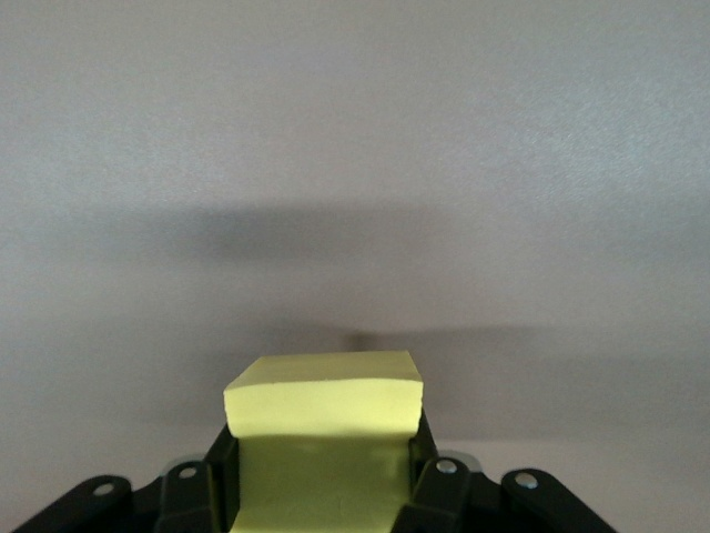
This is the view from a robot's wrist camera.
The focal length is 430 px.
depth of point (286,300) 23 cm
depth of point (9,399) 27 cm
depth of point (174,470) 11 cm
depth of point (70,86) 23 cm
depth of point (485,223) 21 cm
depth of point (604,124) 19 cm
